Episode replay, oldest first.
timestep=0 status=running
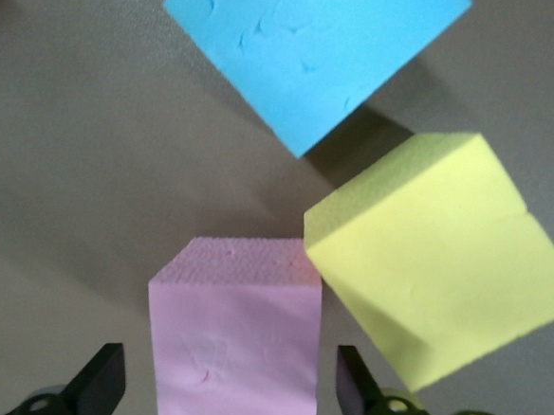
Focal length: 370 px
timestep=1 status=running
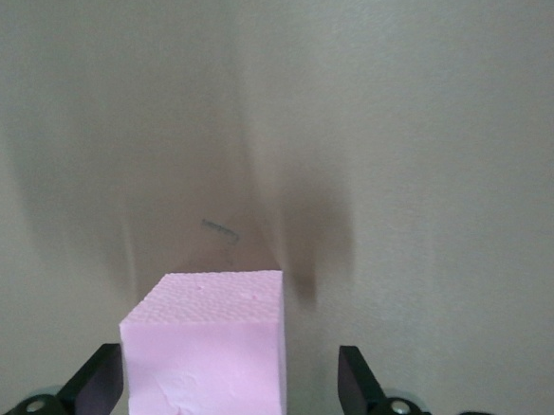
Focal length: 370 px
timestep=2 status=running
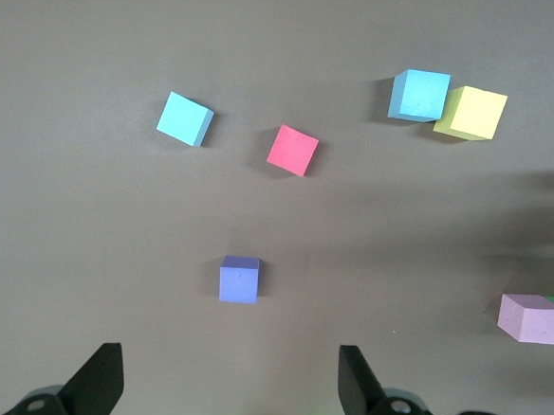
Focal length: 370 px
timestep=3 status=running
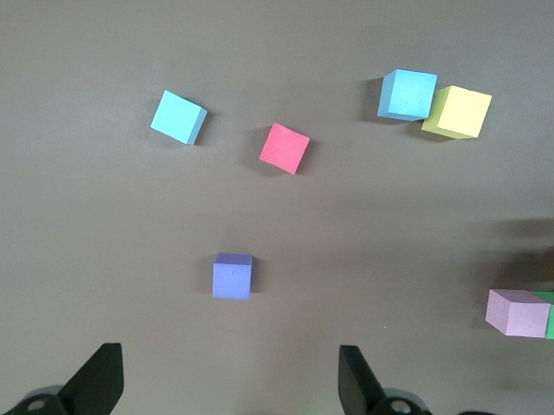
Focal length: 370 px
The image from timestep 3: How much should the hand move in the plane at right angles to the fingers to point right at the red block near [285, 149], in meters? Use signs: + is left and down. (-0.058, -0.145)
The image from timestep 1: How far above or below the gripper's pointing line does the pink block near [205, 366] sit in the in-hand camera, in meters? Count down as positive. -0.018
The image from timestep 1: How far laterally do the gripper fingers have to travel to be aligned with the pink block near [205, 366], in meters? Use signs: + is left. 0.006
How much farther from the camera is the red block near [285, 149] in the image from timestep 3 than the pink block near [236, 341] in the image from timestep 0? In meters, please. 0.424
